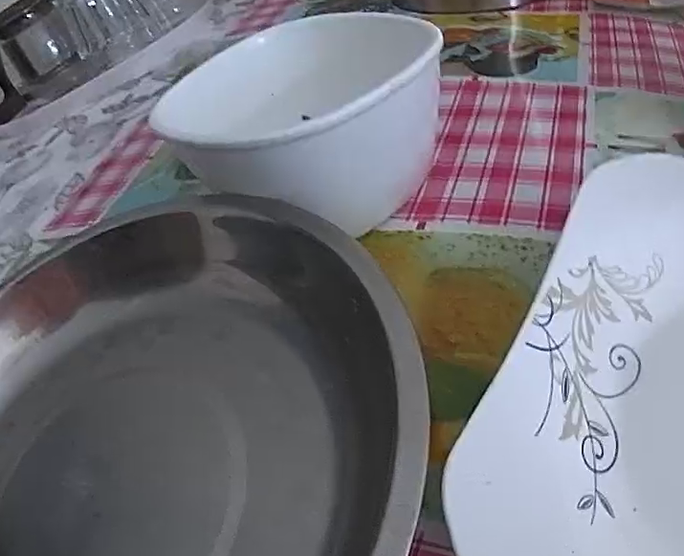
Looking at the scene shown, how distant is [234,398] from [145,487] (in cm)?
4.2

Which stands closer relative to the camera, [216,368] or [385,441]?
[385,441]

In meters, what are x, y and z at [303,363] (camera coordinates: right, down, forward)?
(-0.012, 0.027, 0.186)

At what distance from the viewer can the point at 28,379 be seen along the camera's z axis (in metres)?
0.224

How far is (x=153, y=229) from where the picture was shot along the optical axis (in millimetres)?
225

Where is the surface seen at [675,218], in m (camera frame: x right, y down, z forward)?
(0.109, -0.027, 0.174)

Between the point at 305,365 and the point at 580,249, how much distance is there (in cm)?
9.3

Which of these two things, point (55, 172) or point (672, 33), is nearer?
point (672, 33)

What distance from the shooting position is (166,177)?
0.320m

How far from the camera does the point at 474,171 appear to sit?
0.251m

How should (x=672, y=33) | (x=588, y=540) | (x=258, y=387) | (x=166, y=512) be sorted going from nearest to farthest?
1. (x=588, y=540)
2. (x=166, y=512)
3. (x=258, y=387)
4. (x=672, y=33)

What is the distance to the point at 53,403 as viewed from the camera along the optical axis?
0.215 m

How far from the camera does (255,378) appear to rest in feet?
0.624

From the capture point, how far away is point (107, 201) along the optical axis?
0.323 metres

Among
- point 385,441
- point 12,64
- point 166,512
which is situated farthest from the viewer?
point 12,64

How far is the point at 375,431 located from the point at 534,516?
4.9 cm

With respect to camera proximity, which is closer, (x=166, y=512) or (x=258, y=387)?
(x=166, y=512)

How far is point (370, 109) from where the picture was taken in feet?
0.619

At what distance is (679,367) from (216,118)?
21.0 centimetres

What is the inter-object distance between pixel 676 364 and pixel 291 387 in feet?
0.393

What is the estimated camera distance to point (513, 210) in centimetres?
22.7

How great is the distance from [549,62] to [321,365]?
0.239m

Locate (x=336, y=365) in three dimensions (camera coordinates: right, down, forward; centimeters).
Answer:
(-0.2, 2.6, 17.6)
